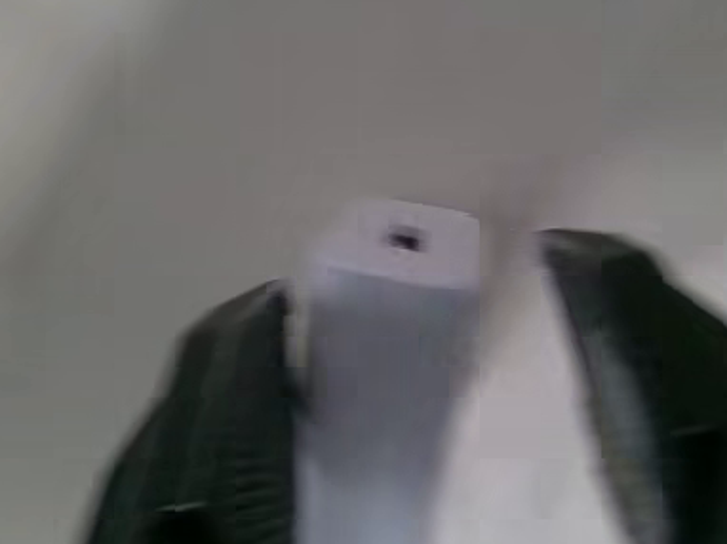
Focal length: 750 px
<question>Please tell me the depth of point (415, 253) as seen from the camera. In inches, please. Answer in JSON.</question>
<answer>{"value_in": 3.8}</answer>
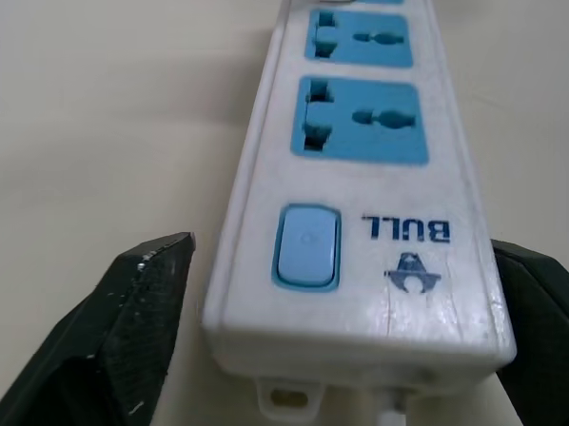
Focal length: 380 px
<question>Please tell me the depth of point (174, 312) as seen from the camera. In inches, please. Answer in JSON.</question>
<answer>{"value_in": 3.4}</answer>
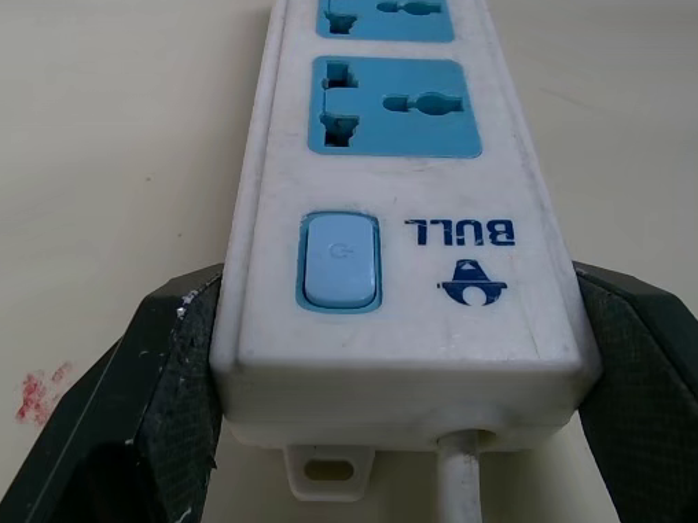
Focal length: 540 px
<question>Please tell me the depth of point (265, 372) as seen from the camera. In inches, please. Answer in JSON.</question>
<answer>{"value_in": 2.9}</answer>
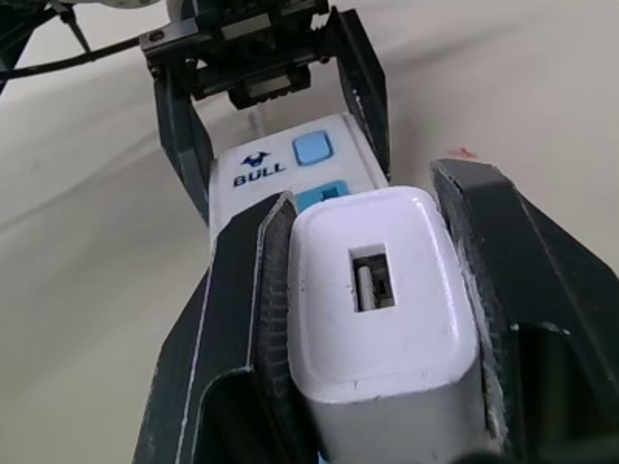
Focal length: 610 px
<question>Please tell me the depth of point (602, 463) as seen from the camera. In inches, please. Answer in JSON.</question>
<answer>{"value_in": 2.2}</answer>
